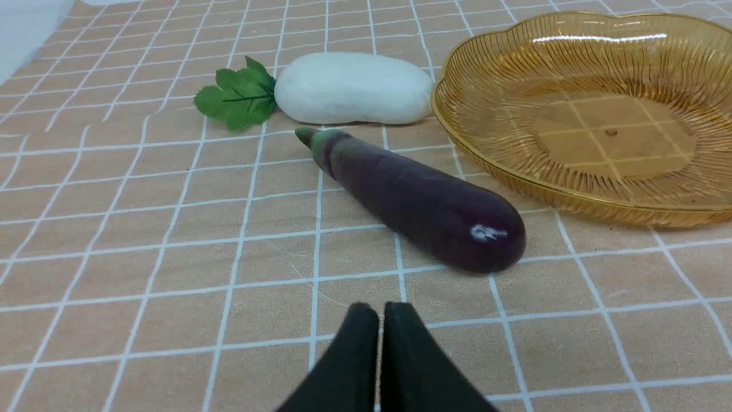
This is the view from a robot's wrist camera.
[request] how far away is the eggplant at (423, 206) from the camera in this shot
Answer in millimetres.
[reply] approximately 259 millimetres
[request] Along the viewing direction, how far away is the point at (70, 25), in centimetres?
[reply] approximately 62 centimetres
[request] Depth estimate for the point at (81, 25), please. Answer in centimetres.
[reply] approximately 62 centimetres
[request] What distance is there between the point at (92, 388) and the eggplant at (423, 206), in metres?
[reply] approximately 0.18 metres
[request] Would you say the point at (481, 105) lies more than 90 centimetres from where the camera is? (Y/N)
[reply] N
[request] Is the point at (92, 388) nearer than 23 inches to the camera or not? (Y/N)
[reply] Y
